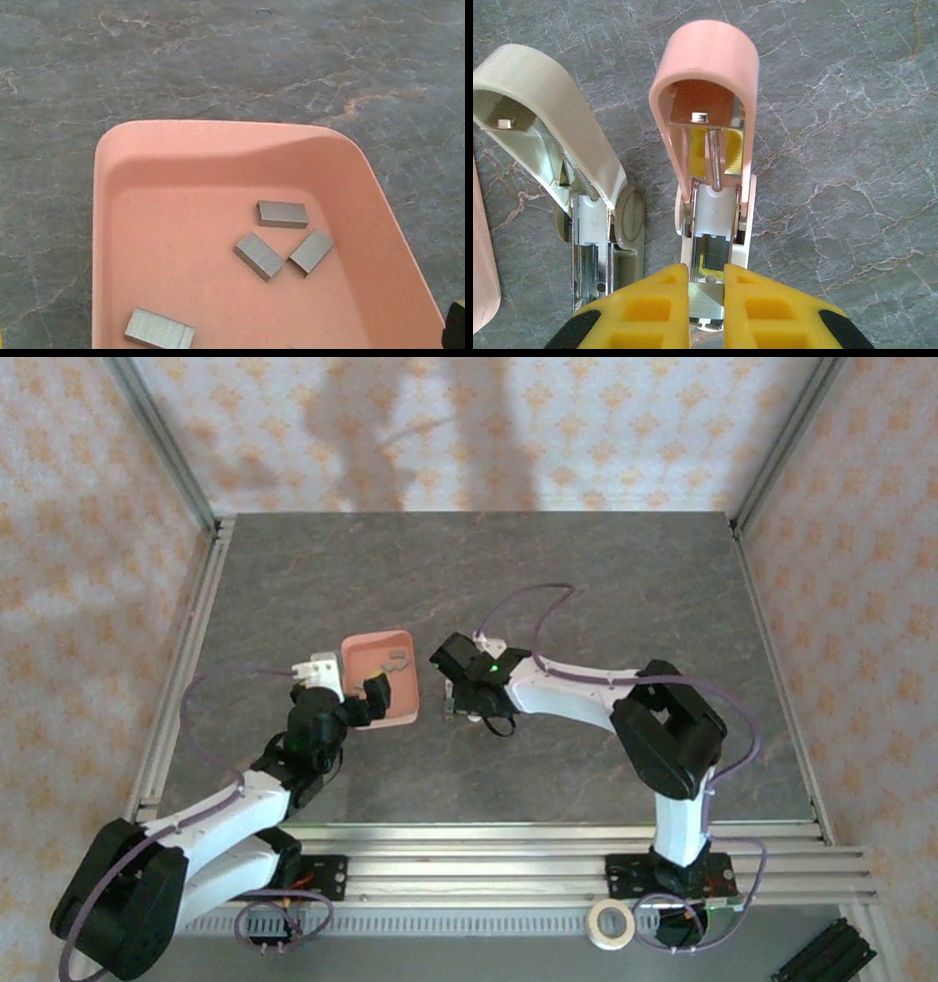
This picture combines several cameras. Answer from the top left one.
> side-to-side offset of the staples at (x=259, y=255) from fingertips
1.9 cm right
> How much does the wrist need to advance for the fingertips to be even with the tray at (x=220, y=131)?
13.7 cm
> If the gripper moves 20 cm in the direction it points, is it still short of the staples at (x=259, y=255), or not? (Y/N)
N
